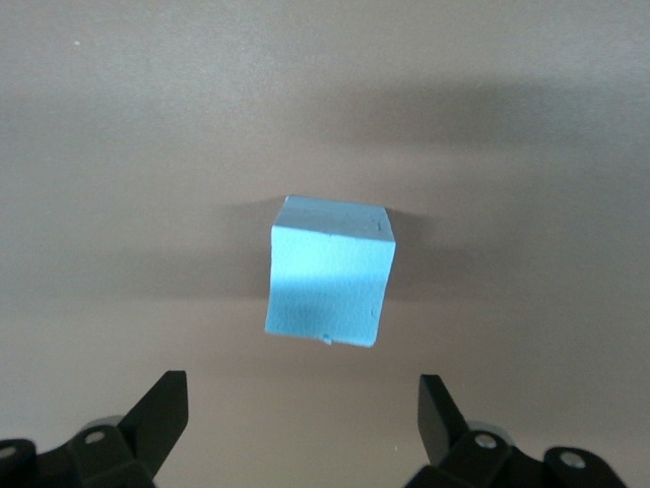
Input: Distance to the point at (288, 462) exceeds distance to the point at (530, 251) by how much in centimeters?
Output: 7.3 cm
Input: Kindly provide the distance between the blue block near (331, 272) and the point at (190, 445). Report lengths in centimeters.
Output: 22.6 cm
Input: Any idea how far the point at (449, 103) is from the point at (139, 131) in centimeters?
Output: 17.7 cm
